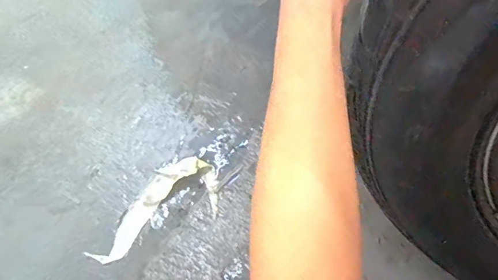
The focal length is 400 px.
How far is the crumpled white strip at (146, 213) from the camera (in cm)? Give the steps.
Endpoints: (83, 253), (216, 195)
Actual span ≈ 25.9 cm
Span in pixels = √((216 - 83)² + (253 - 195)²) = 145 px
Distance = focal length · actual span / span in pixels = 400 · 25.9 / 145 = 71.4 cm
